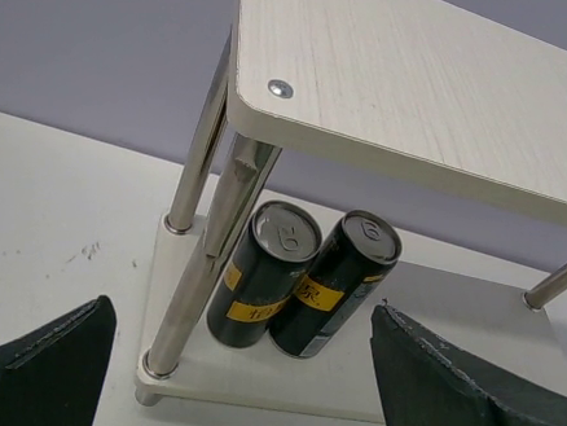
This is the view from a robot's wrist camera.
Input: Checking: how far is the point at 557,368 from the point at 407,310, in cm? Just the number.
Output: 20.1
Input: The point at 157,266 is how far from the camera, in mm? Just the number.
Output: 482
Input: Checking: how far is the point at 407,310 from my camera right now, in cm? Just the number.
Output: 56.6
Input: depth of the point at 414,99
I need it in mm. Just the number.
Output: 270
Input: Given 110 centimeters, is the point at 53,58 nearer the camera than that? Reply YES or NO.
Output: YES
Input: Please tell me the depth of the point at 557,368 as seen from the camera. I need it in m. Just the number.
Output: 0.594
